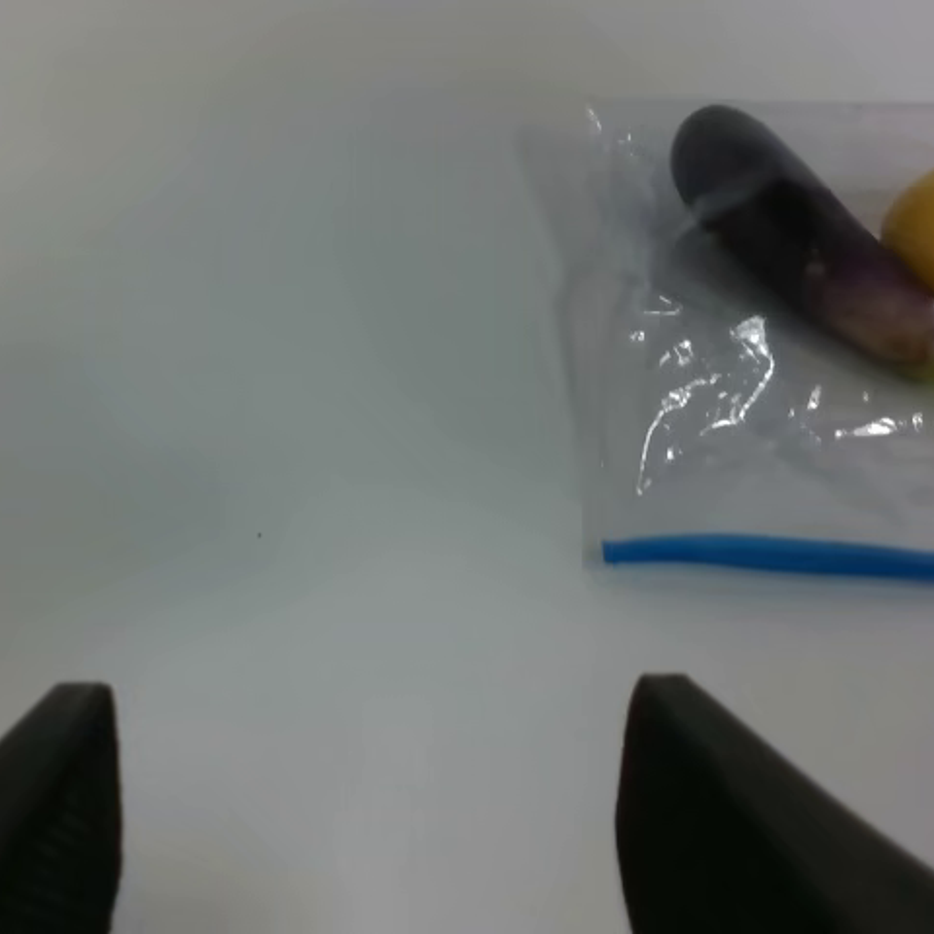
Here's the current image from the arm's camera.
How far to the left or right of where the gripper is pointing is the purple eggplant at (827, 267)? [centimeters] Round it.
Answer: right by 18 cm
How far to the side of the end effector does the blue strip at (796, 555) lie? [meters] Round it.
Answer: right by 0.15 m
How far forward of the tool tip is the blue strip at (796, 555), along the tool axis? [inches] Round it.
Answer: approximately 10 in
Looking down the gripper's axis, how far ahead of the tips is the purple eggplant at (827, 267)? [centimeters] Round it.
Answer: approximately 33 cm
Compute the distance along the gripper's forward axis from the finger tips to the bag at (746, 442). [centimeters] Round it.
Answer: approximately 29 cm
